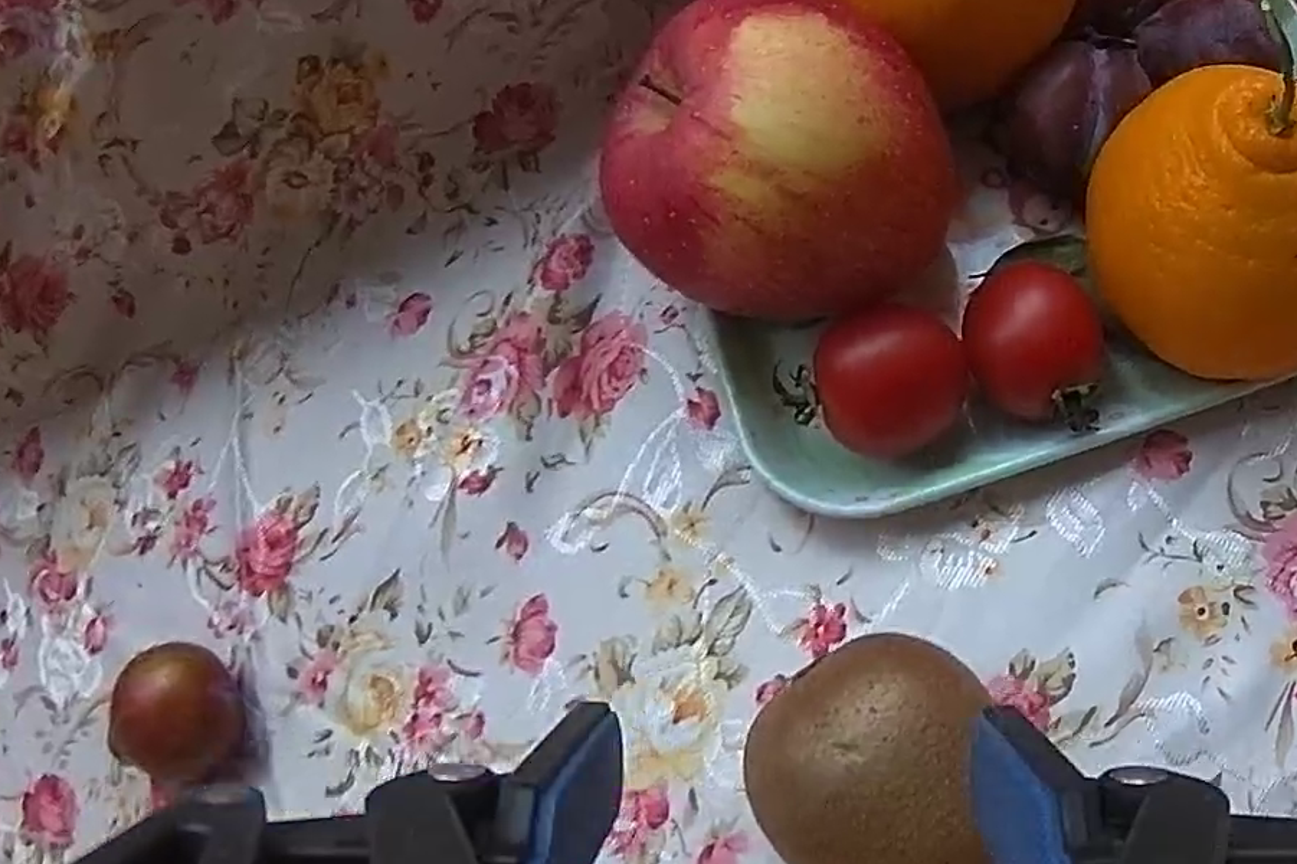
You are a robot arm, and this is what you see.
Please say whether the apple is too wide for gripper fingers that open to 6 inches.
No
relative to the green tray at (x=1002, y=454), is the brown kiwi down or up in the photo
Down
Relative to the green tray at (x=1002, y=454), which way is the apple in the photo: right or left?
Left
